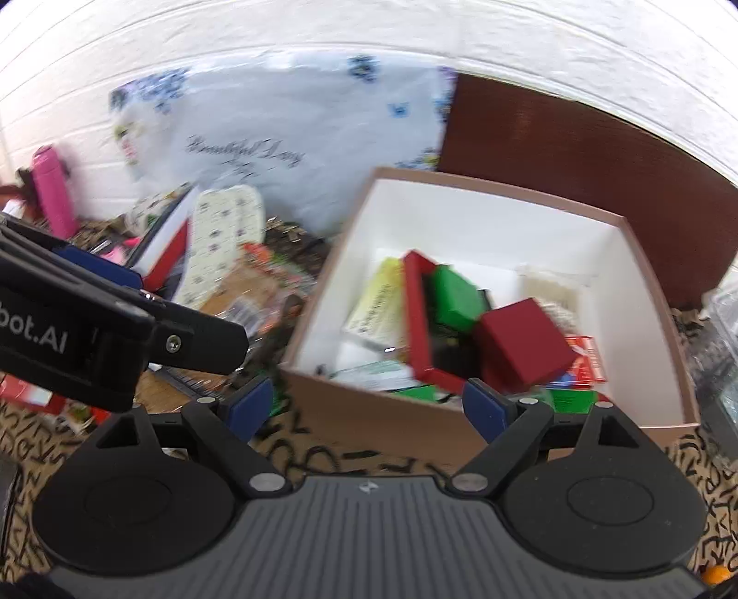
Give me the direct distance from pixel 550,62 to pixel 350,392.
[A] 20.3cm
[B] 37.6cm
B
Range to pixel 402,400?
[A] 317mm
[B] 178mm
B
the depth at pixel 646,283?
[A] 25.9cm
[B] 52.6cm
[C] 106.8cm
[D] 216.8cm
A
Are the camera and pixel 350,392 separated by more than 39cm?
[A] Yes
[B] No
B
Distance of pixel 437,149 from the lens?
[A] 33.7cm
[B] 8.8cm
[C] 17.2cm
A
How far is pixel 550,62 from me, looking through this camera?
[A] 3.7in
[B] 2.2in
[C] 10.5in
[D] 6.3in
C
